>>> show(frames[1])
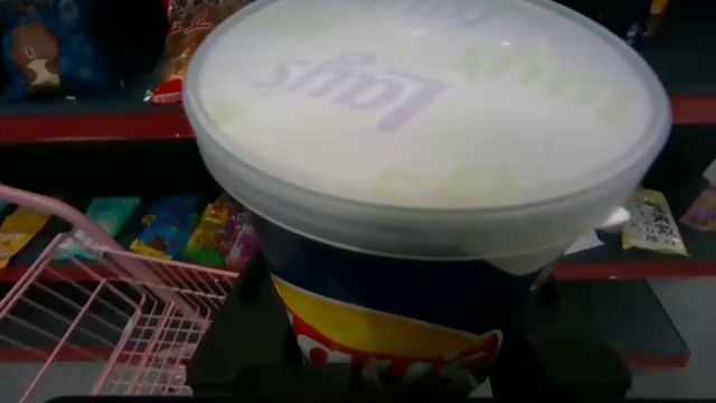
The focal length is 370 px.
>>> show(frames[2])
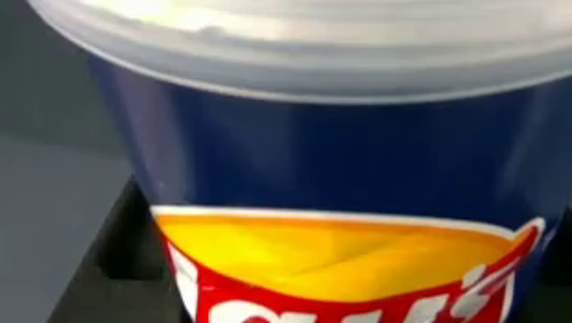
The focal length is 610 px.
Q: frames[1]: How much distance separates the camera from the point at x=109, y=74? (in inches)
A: Measured from the camera, the point at x=109, y=74 is 24.2 inches away.
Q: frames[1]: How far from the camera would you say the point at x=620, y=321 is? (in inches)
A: The camera depth at the point at x=620, y=321 is 44.9 inches.
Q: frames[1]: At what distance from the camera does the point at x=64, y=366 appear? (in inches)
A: The camera sees the point at x=64, y=366 at a depth of 45.6 inches.
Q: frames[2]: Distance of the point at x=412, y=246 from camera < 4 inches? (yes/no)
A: Yes.
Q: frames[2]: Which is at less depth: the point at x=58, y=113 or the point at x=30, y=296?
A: Depth-wise, of the point at x=58, y=113 and the point at x=30, y=296, the nearer is the point at x=30, y=296.
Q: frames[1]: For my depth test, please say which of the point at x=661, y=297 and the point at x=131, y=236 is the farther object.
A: Of the point at x=661, y=297 and the point at x=131, y=236, the one sitting further away is the point at x=661, y=297.
